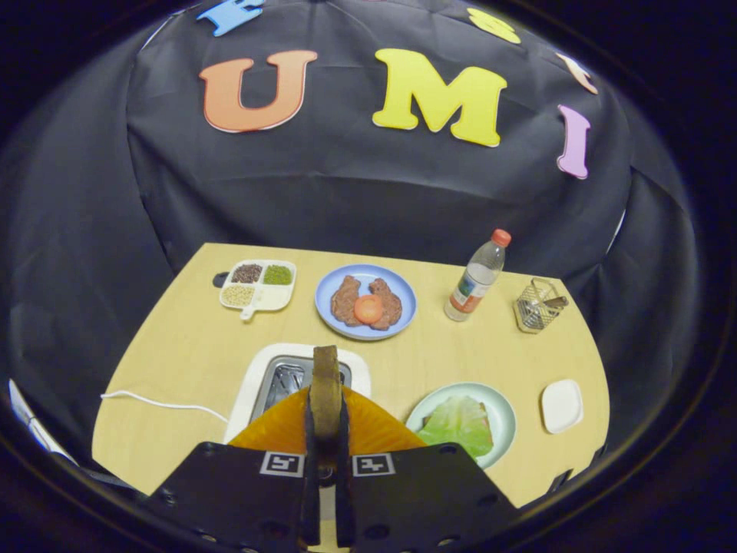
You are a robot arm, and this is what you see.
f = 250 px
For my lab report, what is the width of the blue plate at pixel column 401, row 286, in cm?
21.0 centimetres
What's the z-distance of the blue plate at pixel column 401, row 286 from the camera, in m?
0.532 metres
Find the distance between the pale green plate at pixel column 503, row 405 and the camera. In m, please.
0.289 metres
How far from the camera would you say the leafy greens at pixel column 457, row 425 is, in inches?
10.7 inches
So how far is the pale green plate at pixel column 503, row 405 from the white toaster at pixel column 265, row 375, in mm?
388 millimetres
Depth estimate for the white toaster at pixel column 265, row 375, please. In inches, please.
8.4 inches
